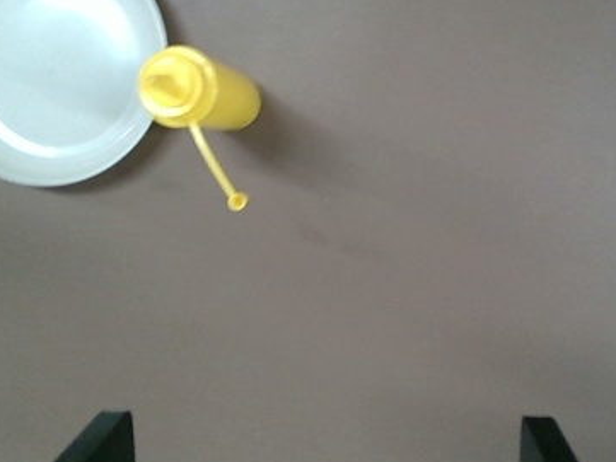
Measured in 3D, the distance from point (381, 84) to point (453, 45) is 65 mm.
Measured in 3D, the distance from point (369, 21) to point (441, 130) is 104 mm.
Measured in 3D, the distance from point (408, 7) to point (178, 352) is 340 mm.
